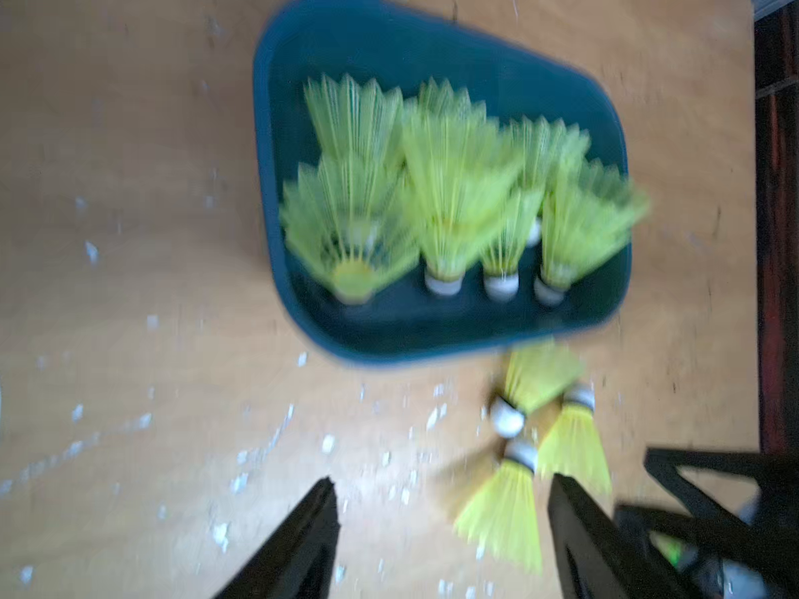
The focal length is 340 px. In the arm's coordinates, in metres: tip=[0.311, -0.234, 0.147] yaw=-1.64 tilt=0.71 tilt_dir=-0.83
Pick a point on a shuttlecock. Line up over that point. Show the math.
Shuttlecock: pixel (342, 217)
Going straight down, the gripper lands at: (323, 391)
Error right in the picture ≈ -0.001 m
Error up in the picture ≈ 0.093 m
Picture right, in the arm's axes = (cos(yaw), sin(yaw)) = (cos(-1.64), sin(-1.64)) = (-0.069, -0.998)
Picture up, in the arm's axes = (-sin(yaw), cos(yaw)) = (0.998, -0.069)
Move = error right × picture right + error up × picture up = -0.001 × (-0.069, -0.998) + 0.093 × (0.998, -0.069) = (0.093, -0.005) m
New position = tip + move = (0.311, -0.234) + (0.093, -0.005) = (0.404, -0.239) m
Length of the move = √(0.093² + (-0.005)²) = 0.093 m
Lined up before the move (within 0.02 m)? 0.093 ≥ 0.02, so no
